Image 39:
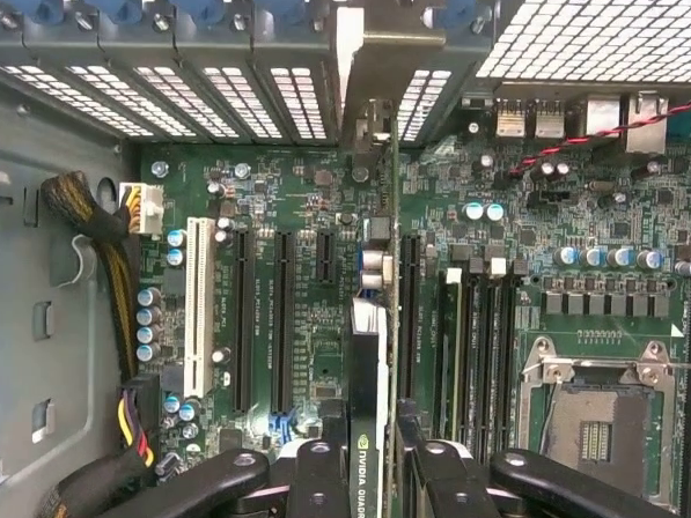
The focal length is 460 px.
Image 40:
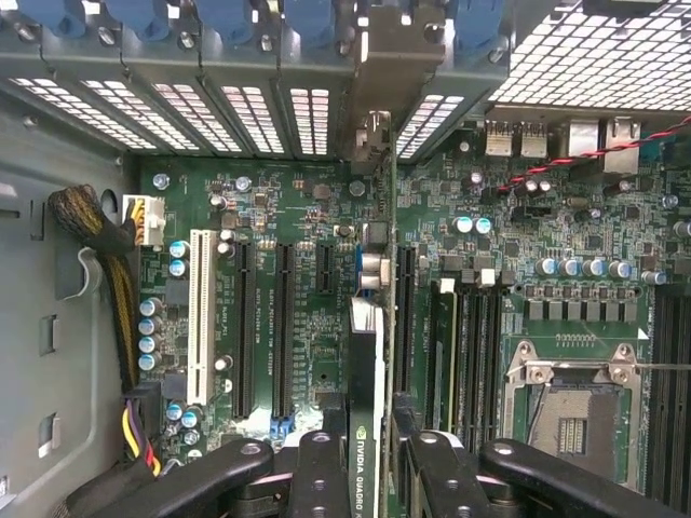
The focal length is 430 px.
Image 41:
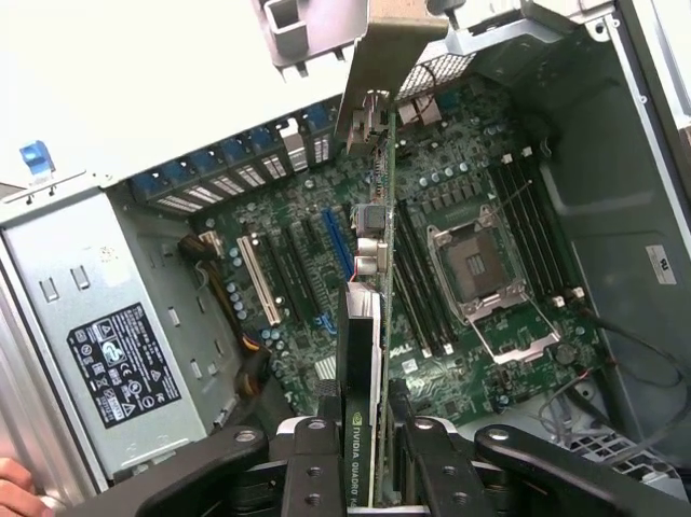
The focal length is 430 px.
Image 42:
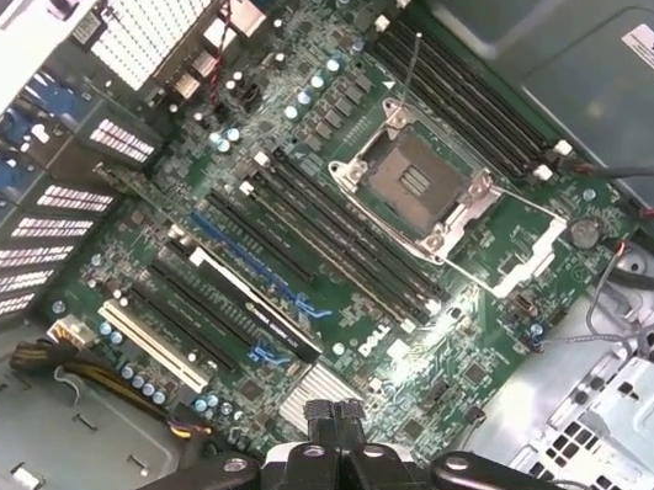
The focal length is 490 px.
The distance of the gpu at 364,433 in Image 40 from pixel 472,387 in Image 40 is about 9.7 centimeters.
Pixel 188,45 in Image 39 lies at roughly 11.8 centimeters from the camera.
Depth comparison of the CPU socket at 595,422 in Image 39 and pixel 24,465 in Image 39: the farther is the CPU socket at 595,422 in Image 39.
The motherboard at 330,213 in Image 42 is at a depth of 32.8 centimeters.
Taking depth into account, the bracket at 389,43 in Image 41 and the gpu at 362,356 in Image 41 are 9.1 centimeters apart.
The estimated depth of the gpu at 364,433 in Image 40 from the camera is 14.6 centimeters.
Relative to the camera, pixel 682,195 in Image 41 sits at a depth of 26.2 centimeters.
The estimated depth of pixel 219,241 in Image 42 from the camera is 32.2 centimeters.
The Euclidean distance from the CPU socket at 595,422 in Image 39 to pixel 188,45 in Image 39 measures 23.8 centimeters.
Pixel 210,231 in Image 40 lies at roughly 20.5 centimeters from the camera.
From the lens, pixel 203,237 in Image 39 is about 21.3 centimeters away.
